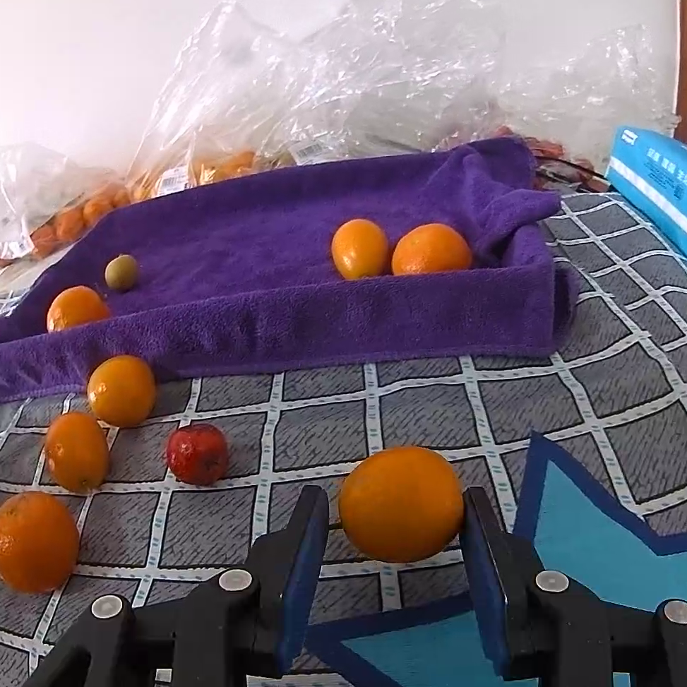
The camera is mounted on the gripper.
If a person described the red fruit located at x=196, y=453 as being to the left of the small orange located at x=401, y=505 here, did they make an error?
no
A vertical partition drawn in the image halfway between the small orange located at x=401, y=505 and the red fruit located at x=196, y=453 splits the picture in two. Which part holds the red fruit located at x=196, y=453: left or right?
left
